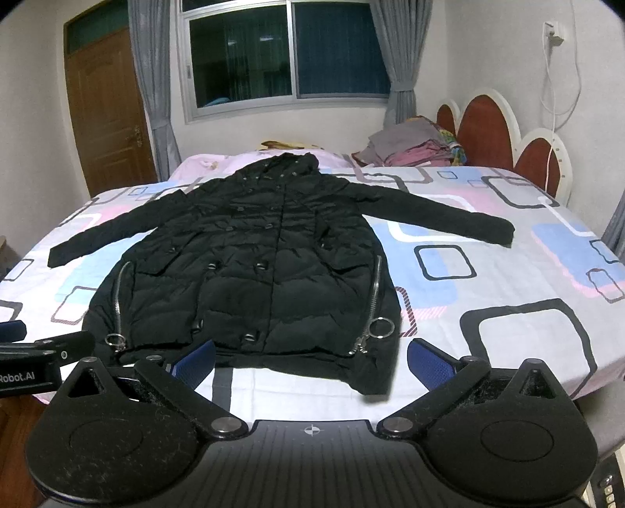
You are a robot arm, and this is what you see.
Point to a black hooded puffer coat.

(250,254)

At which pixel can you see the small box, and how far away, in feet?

I can't tell, because I don't see any small box.

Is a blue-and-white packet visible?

no

